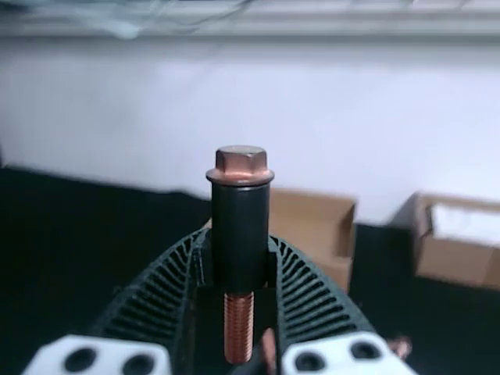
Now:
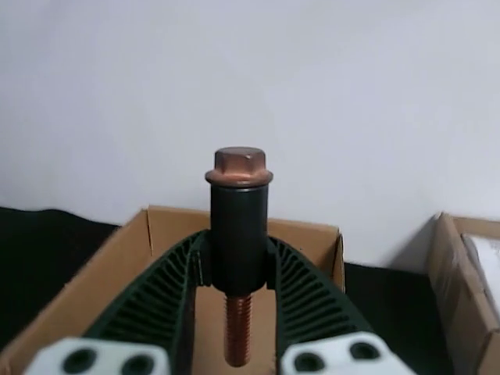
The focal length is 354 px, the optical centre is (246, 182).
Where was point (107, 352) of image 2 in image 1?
on the gripper
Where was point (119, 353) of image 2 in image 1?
on the gripper
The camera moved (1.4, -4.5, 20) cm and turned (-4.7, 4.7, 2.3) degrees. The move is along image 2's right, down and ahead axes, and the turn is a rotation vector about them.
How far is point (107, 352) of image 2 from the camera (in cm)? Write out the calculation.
Same point in image 1: it moves with the camera, so can't triangulate
Depth by eye ≈ 7.1 cm
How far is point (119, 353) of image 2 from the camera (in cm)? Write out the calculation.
Same point in image 1: it moves with the camera, so can't triangulate
Depth by eye ≈ 7.1 cm
